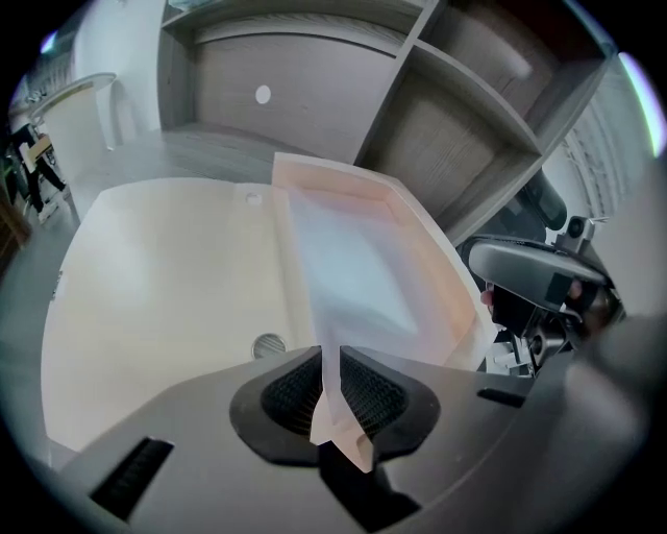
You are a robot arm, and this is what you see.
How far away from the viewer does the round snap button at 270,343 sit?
about 11.9 centimetres
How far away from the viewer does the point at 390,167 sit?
about 32.3 centimetres
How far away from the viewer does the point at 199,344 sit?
about 9.6 centimetres
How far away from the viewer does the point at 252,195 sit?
about 20.2 centimetres
